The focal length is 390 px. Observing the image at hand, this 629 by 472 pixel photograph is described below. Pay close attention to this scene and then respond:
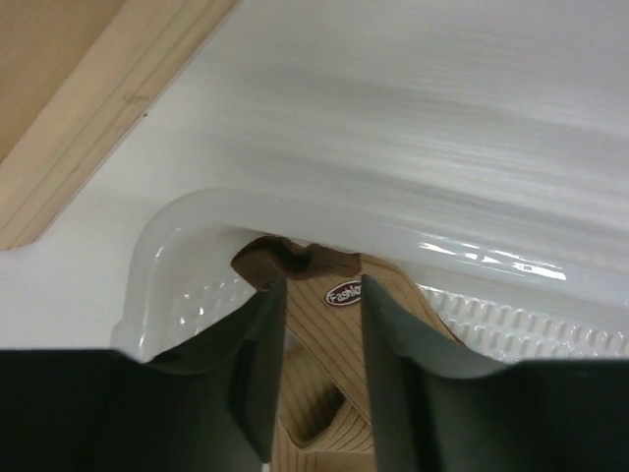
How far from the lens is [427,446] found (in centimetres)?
6.1

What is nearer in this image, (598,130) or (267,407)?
(267,407)

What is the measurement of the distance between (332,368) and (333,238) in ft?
0.25

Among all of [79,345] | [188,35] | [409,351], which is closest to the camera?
[409,351]

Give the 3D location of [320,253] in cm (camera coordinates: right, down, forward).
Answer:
(0.1, 0.7, 17.3)

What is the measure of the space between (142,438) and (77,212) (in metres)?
0.25

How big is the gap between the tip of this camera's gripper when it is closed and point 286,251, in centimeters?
3.3

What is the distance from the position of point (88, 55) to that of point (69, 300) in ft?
0.55

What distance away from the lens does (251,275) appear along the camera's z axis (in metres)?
0.18

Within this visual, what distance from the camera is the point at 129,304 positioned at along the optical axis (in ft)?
0.85

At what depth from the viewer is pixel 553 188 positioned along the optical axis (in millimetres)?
220

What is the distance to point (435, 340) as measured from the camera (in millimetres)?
85

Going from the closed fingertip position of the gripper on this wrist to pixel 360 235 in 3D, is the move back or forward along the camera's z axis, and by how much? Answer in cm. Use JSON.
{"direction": "forward", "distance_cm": 8.4}

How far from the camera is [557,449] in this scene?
0.097 feet

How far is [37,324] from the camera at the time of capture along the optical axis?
0.27 m

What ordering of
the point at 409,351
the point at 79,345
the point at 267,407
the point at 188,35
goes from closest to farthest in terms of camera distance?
the point at 409,351 → the point at 267,407 → the point at 188,35 → the point at 79,345

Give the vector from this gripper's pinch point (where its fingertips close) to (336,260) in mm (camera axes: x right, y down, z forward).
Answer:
(7, -8, 26)

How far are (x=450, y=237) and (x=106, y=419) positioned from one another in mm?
218

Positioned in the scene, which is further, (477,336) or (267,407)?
(477,336)

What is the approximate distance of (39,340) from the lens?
0.27m

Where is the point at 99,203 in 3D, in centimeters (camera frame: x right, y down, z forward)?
(-14.2, -2.2, 24.7)

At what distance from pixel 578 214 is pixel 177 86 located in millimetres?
248

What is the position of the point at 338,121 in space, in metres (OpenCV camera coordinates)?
(0.011, -0.067, 0.224)

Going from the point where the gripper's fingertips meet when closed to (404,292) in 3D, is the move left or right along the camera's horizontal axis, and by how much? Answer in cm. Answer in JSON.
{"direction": "right", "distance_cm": 4.8}

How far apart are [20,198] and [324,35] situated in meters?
0.19

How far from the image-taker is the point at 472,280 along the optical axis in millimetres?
233

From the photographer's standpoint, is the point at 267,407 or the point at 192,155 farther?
the point at 192,155
